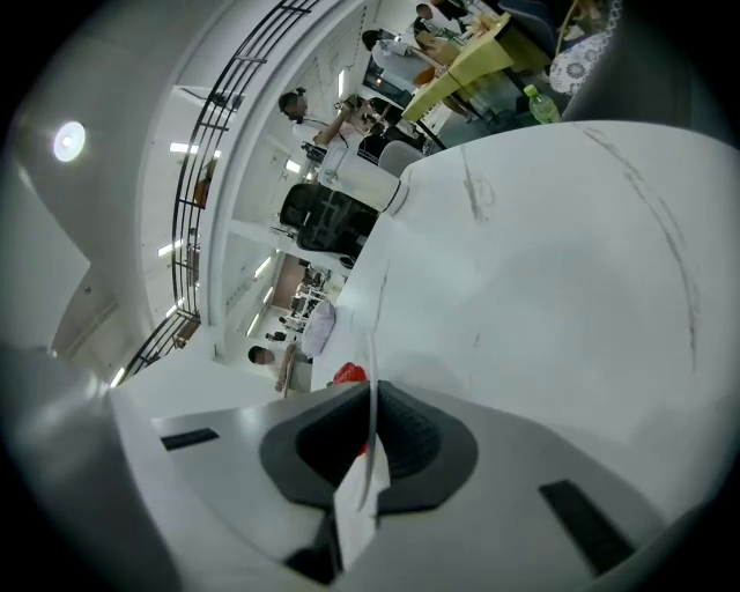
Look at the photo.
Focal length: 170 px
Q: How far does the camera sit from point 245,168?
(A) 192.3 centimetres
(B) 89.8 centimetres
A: (A) 192.3 centimetres
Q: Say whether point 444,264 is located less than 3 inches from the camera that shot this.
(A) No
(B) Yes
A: (A) No
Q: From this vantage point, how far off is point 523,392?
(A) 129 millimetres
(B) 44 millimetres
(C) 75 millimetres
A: (C) 75 millimetres
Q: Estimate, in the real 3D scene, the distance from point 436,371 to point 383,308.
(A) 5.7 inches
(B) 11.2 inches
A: (A) 5.7 inches
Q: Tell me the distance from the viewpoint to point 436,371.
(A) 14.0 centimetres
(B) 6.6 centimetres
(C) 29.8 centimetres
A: (A) 14.0 centimetres
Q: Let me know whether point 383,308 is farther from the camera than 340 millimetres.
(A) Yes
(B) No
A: (B) No
